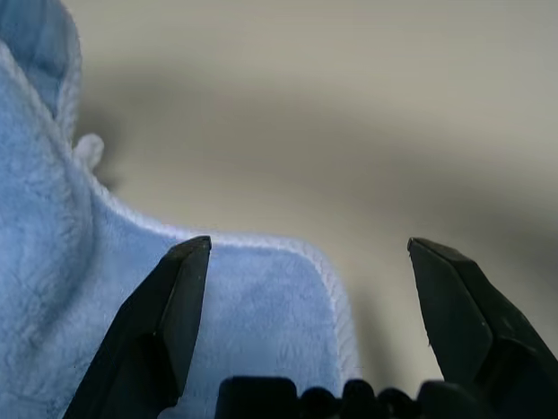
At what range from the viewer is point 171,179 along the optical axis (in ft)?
0.60

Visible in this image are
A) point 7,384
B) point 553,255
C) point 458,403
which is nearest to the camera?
point 458,403

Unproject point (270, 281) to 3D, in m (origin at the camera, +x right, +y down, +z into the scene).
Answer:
(-0.004, 0.030, 0.147)

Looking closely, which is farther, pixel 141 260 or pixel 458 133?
pixel 458 133

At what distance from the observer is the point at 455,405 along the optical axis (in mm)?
59

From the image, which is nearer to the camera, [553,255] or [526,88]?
[553,255]

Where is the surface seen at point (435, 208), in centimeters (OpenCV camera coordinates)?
(7.9, 0.0, 17.7)

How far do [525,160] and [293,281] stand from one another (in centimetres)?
16.0

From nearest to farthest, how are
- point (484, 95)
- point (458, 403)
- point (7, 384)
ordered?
point (458, 403) → point (7, 384) → point (484, 95)

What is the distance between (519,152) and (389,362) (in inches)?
6.30

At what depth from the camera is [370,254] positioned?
0.517ft

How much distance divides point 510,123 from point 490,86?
4.6 centimetres

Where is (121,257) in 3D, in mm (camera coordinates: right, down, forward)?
(-67, 20, 149)

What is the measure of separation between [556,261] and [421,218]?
0.198ft

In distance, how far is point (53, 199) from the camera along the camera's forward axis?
0.13 m

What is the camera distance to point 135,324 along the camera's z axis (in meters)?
0.07

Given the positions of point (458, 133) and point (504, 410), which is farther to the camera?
point (458, 133)

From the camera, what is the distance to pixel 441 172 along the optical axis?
0.20 metres

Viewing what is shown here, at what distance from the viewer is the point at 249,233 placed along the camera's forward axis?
16.0cm

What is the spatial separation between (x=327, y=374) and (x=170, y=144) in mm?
148

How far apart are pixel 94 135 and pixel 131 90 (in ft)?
0.17

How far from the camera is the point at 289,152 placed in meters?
0.20

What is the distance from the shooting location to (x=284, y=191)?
0.591ft
